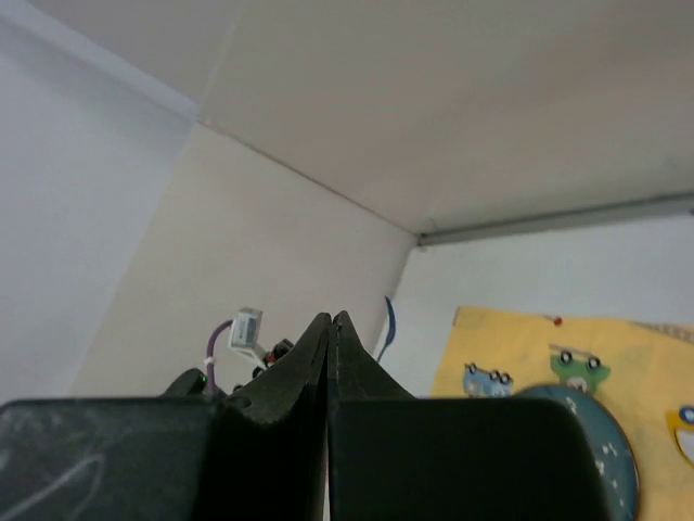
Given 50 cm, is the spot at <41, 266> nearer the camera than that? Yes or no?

No.

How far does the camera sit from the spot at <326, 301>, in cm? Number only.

98.7

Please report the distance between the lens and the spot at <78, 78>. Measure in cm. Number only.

85.2

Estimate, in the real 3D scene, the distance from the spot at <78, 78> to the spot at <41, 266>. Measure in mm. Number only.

382

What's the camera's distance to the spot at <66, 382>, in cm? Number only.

83.1

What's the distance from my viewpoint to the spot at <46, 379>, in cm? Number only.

81.7

